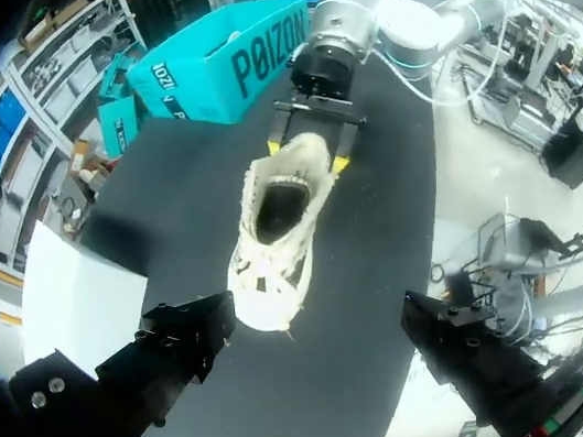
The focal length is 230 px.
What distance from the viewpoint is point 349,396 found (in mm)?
220

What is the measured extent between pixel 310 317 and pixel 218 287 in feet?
0.422

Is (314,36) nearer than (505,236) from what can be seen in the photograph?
Yes

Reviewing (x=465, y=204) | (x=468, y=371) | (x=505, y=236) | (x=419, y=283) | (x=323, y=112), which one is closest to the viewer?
(x=468, y=371)

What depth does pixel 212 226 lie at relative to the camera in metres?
0.337

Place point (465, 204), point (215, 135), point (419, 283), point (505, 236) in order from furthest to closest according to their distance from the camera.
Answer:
point (465, 204) > point (505, 236) > point (215, 135) > point (419, 283)

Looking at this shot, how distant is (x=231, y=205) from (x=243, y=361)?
22.3cm

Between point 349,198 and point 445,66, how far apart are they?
124.5 cm

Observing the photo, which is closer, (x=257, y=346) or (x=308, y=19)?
(x=257, y=346)

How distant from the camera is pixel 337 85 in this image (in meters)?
0.238

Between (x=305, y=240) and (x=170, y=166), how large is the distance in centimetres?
32.7

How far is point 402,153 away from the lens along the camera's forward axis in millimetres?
342

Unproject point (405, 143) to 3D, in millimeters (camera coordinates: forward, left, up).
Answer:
(350, -191, 130)

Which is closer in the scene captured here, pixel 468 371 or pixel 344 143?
pixel 468 371

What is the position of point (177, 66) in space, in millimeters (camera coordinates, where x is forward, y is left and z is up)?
(306, 207, 258)

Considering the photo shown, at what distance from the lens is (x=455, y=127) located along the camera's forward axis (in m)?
1.218

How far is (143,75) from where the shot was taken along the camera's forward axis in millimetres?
343

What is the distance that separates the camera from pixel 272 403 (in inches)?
8.99

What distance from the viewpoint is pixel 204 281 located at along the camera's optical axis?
0.305 metres

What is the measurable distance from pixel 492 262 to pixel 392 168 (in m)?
0.788

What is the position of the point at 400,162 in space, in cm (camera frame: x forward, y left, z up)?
(33.6, -17.3, 9.1)

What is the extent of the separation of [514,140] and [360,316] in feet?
6.477

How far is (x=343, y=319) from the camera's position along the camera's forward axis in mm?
261
